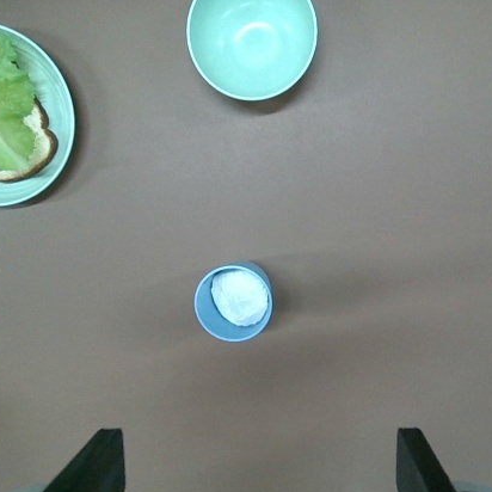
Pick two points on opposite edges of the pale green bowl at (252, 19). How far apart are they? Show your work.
Physical size: about 13.4 cm
Edge pixels: (188, 35), (317, 35)
Size in pixels = 317 - 188 = 129 px
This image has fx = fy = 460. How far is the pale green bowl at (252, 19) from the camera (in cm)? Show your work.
Distance from the camera = focal length * physical size / size in pixels = 460 * 13.4 / 129 = 47.8 cm
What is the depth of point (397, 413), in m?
0.593
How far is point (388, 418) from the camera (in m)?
0.595
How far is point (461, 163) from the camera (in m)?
0.540
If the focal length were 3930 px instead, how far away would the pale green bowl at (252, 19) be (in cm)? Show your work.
Distance from the camera = focal length * physical size / size in pixels = 3930 * 13.4 / 129 = 408.2 cm
